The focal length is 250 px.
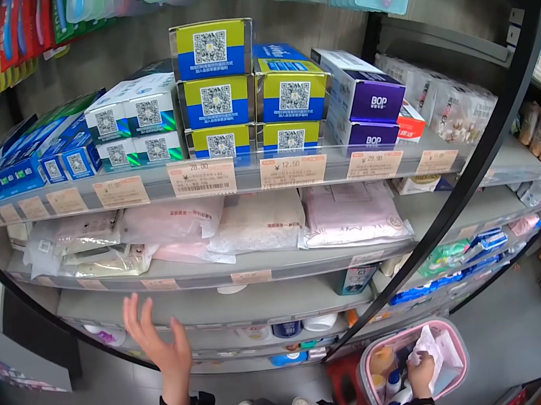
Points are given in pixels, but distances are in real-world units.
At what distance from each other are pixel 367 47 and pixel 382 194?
11.87 inches

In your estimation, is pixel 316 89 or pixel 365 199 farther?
pixel 365 199

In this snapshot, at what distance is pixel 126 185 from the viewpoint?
18.7cm

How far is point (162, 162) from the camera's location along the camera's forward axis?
0.207 meters

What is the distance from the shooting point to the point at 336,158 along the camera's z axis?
220 mm

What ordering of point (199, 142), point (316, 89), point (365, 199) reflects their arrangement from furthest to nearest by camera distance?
point (365, 199), point (199, 142), point (316, 89)

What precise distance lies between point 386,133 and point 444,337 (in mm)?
874

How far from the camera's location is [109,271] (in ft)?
1.038

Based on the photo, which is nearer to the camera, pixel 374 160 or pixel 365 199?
pixel 374 160

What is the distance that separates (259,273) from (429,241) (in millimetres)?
249

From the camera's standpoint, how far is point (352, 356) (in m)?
1.056

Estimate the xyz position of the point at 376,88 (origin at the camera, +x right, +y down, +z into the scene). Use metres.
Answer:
(0.084, -0.095, 0.172)

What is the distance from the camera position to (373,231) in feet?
1.137

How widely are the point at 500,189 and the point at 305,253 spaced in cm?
55.5

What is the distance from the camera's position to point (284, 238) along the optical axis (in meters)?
0.341

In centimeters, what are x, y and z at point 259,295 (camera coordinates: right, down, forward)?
(-3.2, 21.7, 54.4)

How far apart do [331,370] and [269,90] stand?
4.390 feet

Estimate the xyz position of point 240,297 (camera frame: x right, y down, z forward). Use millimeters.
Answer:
(-78, 224, 550)

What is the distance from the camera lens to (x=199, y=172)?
192 millimetres

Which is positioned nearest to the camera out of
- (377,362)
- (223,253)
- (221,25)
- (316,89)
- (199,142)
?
(221,25)

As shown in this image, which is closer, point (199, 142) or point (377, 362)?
point (199, 142)

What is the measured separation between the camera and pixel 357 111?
0.188 metres

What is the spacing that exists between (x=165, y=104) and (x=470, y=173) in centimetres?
32.2
